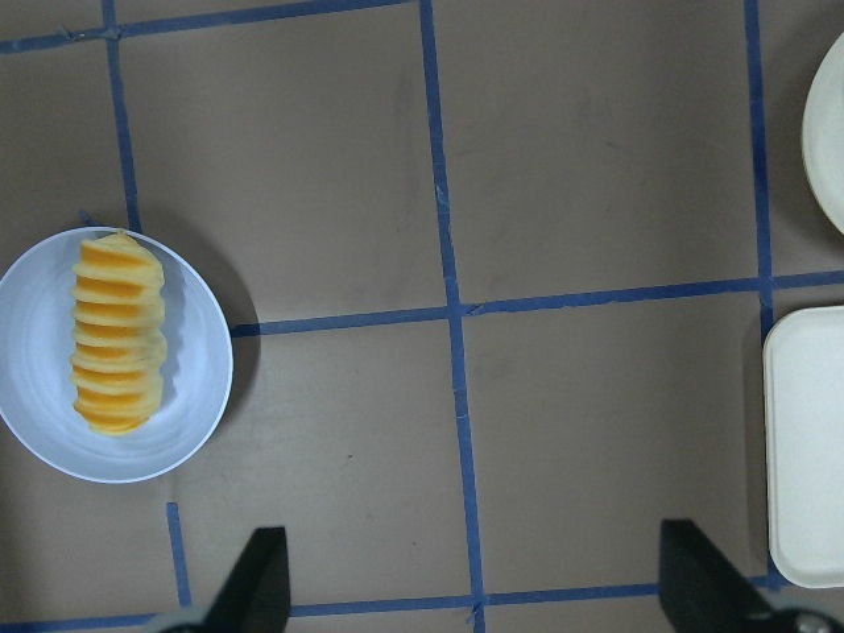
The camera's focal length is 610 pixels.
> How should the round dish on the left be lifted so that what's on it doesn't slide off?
Keep it level
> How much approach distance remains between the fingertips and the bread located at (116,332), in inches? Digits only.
11.4
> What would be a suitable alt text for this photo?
A ridged yellow food item sits in a round white dish on a surface marked with a grid of blue tape.
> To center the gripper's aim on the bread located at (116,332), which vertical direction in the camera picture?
up
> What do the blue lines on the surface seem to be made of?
They seem to be made of strips of adhesive tape.
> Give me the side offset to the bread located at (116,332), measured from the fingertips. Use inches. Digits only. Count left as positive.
+9.5
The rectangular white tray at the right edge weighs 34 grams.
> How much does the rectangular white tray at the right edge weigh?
It weighs 34 grams.
